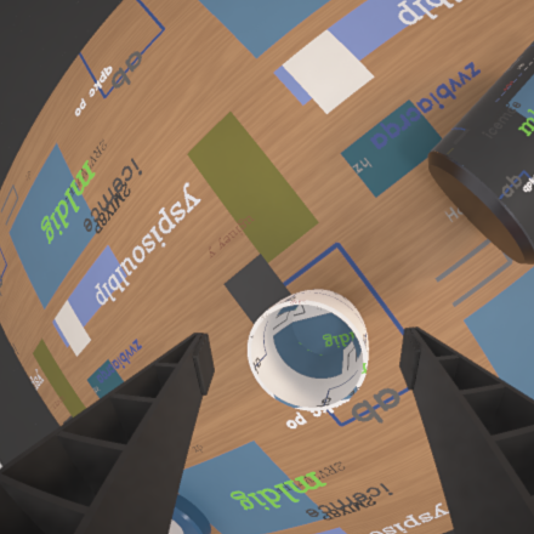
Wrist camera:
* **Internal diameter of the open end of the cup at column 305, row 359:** 0.057 m
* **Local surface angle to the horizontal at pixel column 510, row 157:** 21 degrees
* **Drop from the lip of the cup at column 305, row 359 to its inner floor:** 0.050 m
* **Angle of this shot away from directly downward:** 22 degrees
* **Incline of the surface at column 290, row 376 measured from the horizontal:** 83 degrees
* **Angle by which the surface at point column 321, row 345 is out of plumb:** 90 degrees
